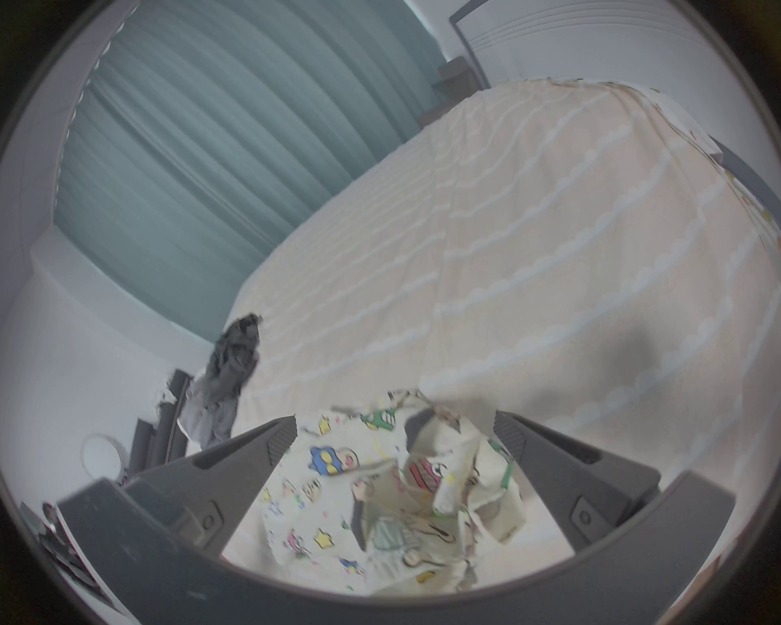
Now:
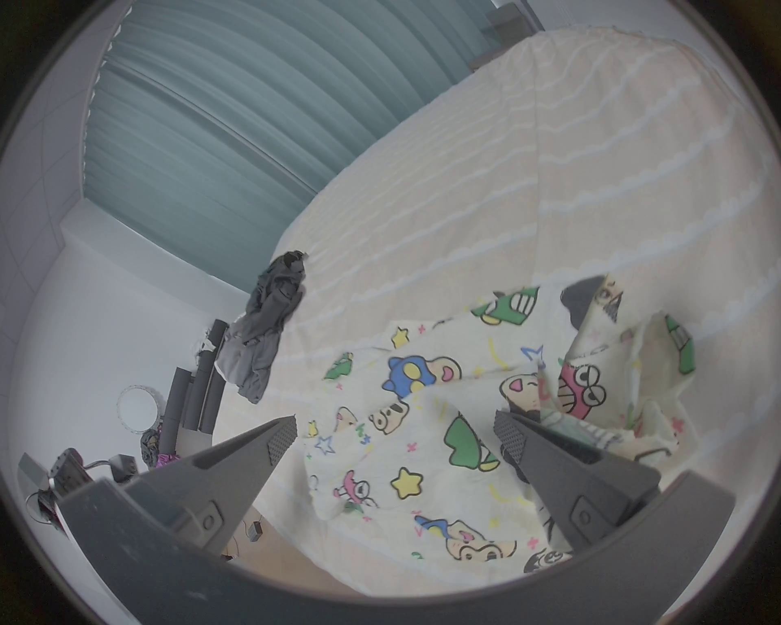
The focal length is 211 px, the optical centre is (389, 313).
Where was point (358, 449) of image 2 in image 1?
[297, 512]
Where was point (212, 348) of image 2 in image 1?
[174, 400]
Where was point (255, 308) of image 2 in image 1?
[214, 373]
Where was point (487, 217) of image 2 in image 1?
[397, 312]
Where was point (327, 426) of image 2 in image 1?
[276, 493]
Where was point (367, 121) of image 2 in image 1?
[323, 178]
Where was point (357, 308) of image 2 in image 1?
[299, 386]
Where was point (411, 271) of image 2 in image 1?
[338, 358]
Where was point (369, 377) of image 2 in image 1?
[298, 459]
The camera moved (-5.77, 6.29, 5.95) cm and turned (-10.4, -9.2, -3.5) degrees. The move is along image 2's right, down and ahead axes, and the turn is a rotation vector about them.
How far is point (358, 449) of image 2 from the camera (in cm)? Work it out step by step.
In image 1: (297, 512)
Lens distortion: too large to triangulate
Depth ≈ 15.9 cm
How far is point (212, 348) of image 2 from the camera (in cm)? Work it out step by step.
In image 1: (174, 400)
Lens distortion: too large to triangulate
Depth ≈ 179.9 cm
